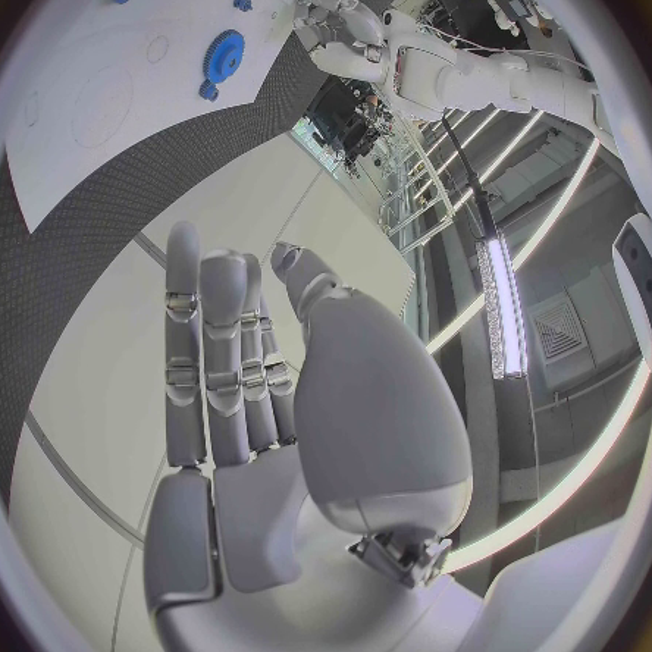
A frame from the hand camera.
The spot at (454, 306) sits 216 cm from the camera.
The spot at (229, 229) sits 99 cm from the camera.
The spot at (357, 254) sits 122 cm from the camera.
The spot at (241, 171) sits 100 cm from the camera.
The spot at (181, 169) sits 23 cm from the camera.
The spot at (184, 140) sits 19 cm from the camera.
